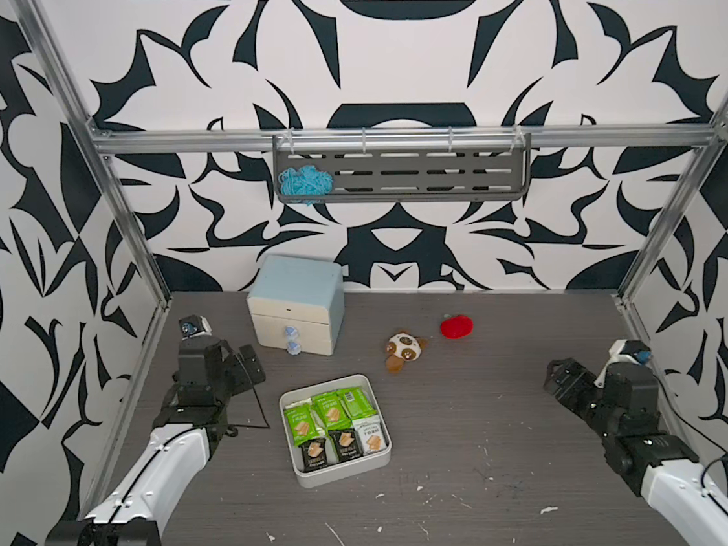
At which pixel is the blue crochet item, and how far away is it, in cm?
(310, 184), 92.0 cm
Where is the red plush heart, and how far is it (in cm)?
(455, 327), 114.1 cm
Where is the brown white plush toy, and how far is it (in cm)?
(403, 346), 108.0 cm
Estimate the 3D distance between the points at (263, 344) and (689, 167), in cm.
96.3
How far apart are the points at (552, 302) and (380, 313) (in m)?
0.446
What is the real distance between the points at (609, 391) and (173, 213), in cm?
93.5
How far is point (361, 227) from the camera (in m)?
1.121
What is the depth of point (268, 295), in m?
1.009
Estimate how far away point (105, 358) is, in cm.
101.7
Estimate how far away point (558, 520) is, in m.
0.878
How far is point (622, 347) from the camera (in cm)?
76.2
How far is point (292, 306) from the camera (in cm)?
100.8
